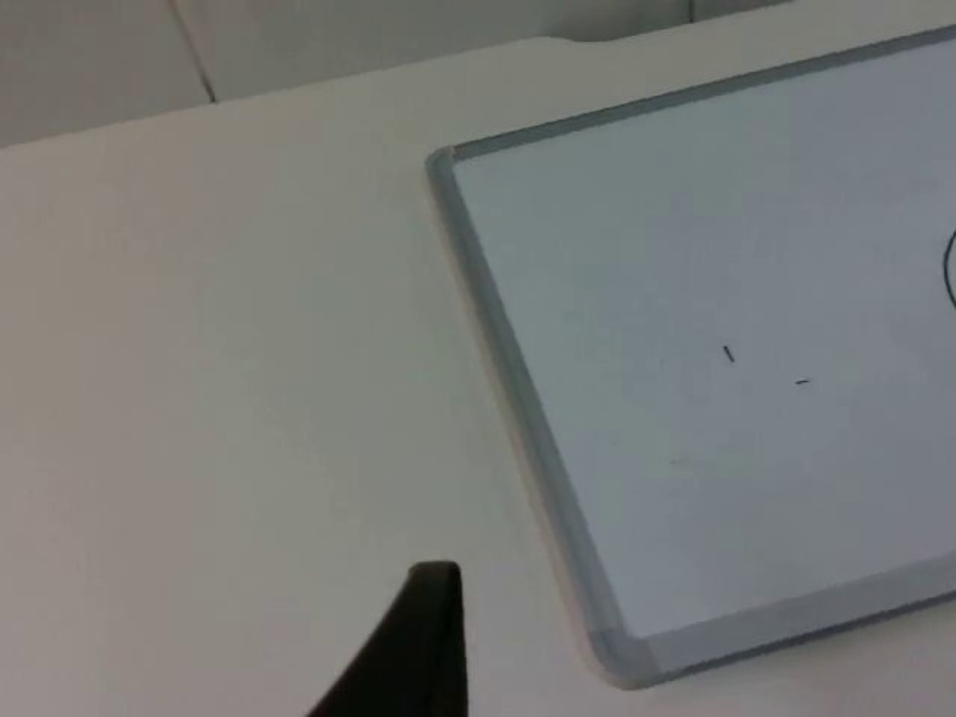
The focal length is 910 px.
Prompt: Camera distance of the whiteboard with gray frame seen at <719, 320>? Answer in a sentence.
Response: Its depth is about 51.4 cm.

